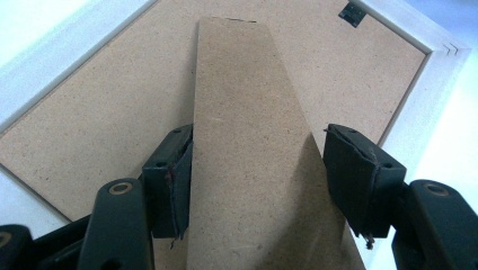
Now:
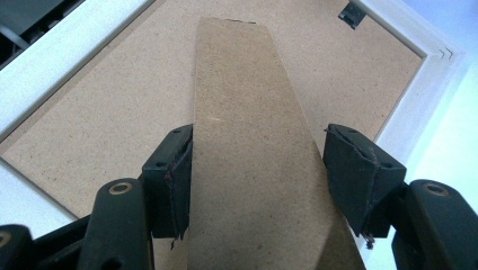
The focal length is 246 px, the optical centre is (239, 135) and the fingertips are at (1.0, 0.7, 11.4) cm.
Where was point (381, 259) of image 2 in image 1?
[381, 258]
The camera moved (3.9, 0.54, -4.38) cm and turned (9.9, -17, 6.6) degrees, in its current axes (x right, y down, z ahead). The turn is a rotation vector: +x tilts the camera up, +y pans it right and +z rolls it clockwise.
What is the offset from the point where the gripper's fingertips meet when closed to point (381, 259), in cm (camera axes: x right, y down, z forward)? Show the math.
Match in image 1: (381, 258)
Lens distortion: small
Without the rotation = (381, 258) rotated by (-9.9, 17, -6.6) degrees = (559, 336)
Shift in x = 559 − 381 = 178 px
Pixels from centre = 559 − 239 = 320 px
Depth = (focal length × move right − pixels from centre × move ahead) / shift = (246 × 3.9 − 320 × (-4.38)) / 178 = (959.4 − (-1401.6)) / 178 = 2361 / 178 = 13.3 cm
Right of the camera ≈ 7.8 cm
Down from the camera ≈ 6.8 cm
From the fingertips = (right, down, depth) − fingertips = (7.8, 6.8, 13.3) − (1.0, 0.7, 11.4) = (6.8, 6.1, 1.9) cm
Between the fingers? no
